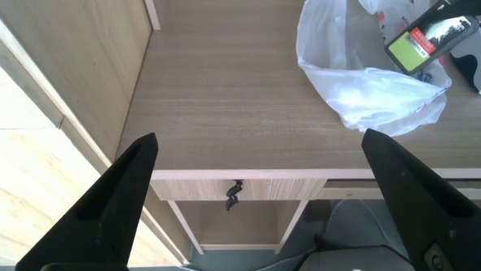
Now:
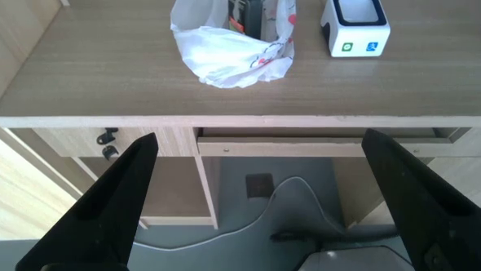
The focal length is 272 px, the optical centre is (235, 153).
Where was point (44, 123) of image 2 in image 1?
[171, 176]
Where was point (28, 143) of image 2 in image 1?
hidden
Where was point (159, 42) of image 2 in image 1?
[276, 75]
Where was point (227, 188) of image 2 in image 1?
hidden
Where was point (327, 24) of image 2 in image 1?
[469, 56]
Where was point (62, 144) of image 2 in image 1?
[170, 190]
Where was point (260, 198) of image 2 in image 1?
[317, 221]
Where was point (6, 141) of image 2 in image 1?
hidden
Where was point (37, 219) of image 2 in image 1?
hidden
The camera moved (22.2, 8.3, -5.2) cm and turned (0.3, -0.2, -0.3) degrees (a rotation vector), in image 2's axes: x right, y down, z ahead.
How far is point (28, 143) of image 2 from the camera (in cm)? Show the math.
In image 1: hidden, so can't triangulate
Depth ≈ 50.2 cm
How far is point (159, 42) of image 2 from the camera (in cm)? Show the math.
In image 1: (276, 75)
Lens distortion: small
Without the rotation = (276, 75) rotated by (-0.3, 0.2, 0.3) degrees = (277, 77)
Shift in x = 277 − 159 = 118 px
Pixels from centre = 277 − 235 = 42 px
Depth = (focal length × move right − pixels from centre × move ahead) ÷ shift = (272 × 22.2 − 42 × (-5.2)) ÷ 118 = (6038.4 − (-218.4)) ÷ 118 = 6256.8 ÷ 118 = 53.0 cm
